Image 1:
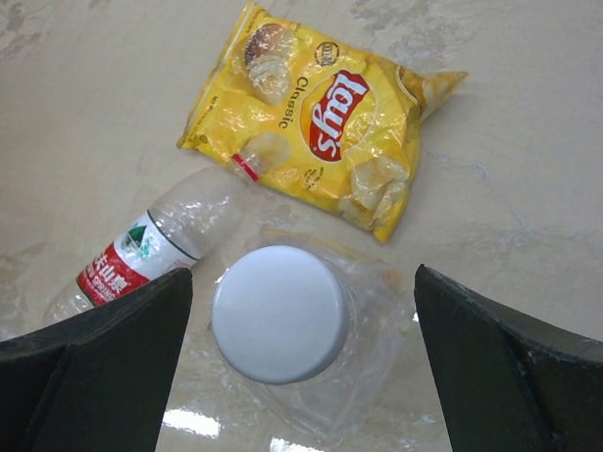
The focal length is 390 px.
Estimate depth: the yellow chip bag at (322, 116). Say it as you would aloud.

thirty-five centimetres

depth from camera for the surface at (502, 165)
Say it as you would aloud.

thirty-four centimetres

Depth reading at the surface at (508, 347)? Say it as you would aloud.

eight centimetres

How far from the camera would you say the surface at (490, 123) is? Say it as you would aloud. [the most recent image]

thirty-five centimetres

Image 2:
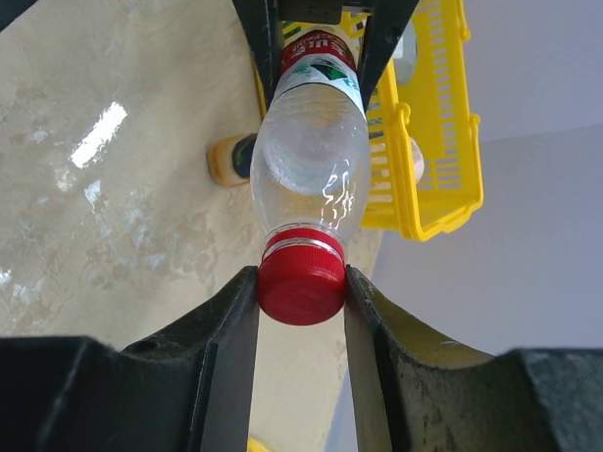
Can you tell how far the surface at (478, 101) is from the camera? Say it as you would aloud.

eighty-three centimetres

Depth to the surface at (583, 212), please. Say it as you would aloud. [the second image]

sixty-nine centimetres

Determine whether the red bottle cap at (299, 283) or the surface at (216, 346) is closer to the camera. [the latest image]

the surface at (216, 346)

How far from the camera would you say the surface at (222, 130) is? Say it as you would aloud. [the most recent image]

fifty-four centimetres

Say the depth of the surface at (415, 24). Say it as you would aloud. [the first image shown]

forty centimetres

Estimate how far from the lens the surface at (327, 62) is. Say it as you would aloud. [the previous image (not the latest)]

thirty-six centimetres

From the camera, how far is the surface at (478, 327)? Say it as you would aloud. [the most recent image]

sixty-seven centimetres

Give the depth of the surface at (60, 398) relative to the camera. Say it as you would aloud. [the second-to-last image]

seven centimetres

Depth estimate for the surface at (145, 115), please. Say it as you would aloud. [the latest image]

forty-five centimetres

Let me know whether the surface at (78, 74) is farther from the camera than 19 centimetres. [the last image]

yep

